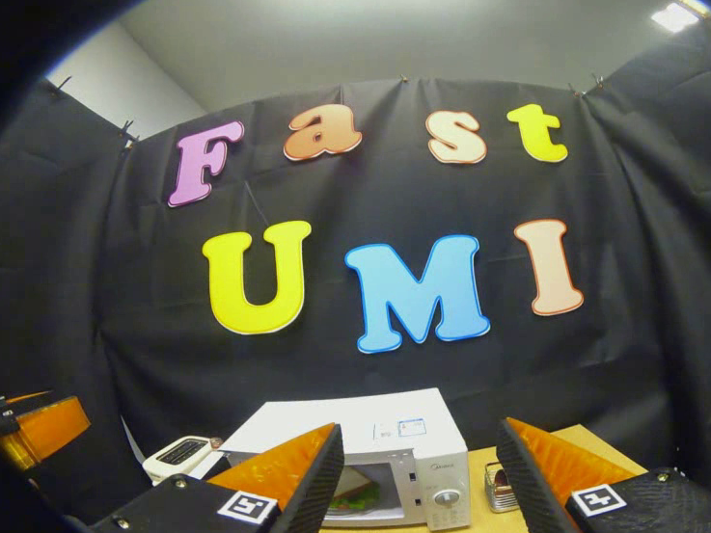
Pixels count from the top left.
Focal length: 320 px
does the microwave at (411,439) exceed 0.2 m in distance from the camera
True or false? True.
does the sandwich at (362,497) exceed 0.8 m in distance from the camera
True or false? False.
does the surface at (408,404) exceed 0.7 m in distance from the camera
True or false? False.
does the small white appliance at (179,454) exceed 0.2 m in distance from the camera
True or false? True.
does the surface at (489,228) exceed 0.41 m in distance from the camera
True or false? True.
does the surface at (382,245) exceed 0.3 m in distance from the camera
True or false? True.
